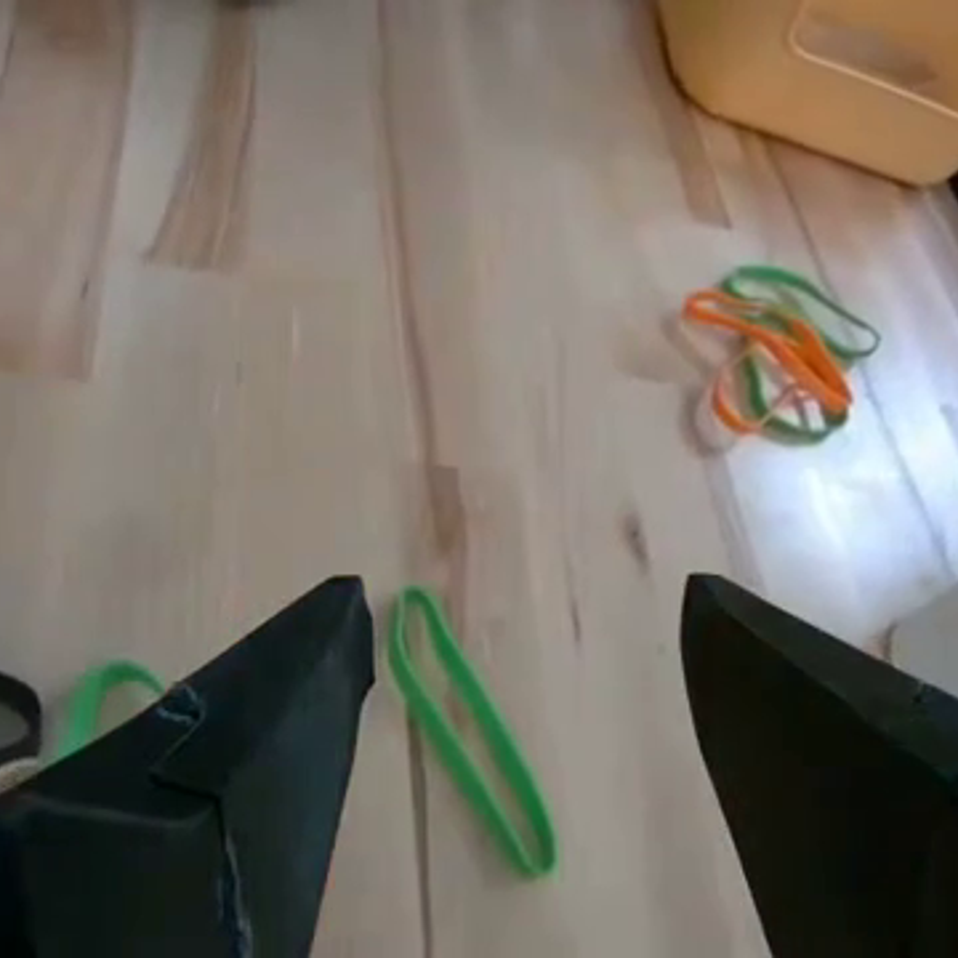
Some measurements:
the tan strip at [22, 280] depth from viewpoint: 25.4 centimetres
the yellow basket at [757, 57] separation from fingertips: 39.1 centimetres
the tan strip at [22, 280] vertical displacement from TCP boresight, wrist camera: up 2.0 centimetres
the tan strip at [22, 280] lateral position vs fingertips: left 14.0 centimetres
